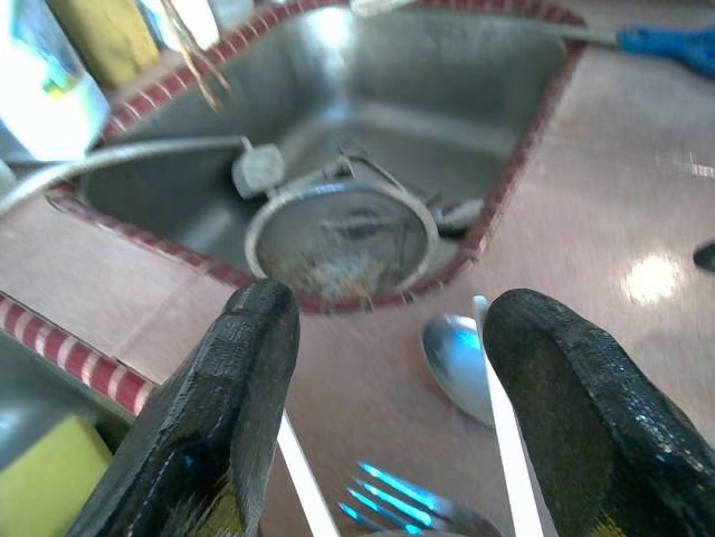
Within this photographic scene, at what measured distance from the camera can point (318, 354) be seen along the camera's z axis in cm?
21.8

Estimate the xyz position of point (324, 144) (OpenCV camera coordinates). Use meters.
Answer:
(-0.046, -0.162, 0.598)

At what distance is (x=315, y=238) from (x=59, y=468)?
0.941ft

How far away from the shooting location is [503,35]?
476 mm

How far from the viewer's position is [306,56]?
1.837 feet

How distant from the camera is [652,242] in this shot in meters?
0.239

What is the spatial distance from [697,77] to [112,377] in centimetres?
43.9

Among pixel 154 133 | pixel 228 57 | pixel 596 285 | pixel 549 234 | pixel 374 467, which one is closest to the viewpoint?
pixel 374 467

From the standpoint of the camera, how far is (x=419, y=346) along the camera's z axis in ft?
0.700

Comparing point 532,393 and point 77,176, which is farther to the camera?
point 77,176

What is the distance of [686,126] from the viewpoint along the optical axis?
0.299 metres

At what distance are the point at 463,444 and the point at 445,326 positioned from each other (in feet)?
0.159

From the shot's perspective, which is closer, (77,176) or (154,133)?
(77,176)

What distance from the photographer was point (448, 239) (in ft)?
1.522

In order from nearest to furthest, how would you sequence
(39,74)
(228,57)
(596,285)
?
(596,285) < (39,74) < (228,57)

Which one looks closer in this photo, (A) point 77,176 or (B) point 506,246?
(B) point 506,246

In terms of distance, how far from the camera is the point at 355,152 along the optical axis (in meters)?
0.583

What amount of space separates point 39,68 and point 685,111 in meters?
0.451

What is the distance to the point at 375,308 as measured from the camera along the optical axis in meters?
0.232

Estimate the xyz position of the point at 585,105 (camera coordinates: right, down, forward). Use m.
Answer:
(0.165, -0.118, 0.327)

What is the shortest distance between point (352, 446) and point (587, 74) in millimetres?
337

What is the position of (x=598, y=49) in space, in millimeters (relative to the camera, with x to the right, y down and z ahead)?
(201, -183, 377)

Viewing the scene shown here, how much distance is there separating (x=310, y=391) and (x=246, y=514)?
14.3 centimetres
